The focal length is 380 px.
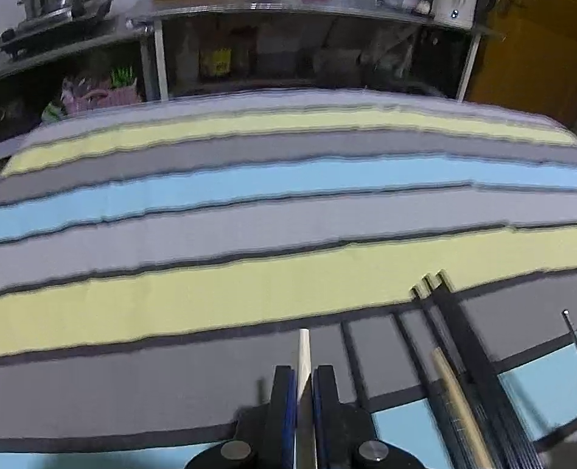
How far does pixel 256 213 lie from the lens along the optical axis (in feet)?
0.831

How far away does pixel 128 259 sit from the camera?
0.218 metres

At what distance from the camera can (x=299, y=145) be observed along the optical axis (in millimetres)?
325

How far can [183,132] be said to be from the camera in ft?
1.115

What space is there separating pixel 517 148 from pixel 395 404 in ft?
1.183

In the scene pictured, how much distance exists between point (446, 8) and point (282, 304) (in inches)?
47.37

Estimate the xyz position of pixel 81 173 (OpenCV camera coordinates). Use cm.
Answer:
(-18.0, -5.8, 28.9)

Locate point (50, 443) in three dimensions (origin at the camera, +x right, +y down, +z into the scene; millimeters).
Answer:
(-116, 94, 131)

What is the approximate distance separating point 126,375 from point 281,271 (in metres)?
0.104

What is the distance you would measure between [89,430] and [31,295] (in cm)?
10.2

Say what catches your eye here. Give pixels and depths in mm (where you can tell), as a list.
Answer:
- table (190, 281): 208 mm
- pale chopstick (308, 463)

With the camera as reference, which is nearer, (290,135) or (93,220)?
(93,220)

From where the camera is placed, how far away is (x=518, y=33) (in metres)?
1.117

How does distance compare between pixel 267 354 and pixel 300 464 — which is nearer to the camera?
pixel 300 464

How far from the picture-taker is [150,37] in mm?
850

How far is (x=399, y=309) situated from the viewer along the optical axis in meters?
0.200

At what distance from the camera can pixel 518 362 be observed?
17.4cm

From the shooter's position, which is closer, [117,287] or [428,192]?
[117,287]
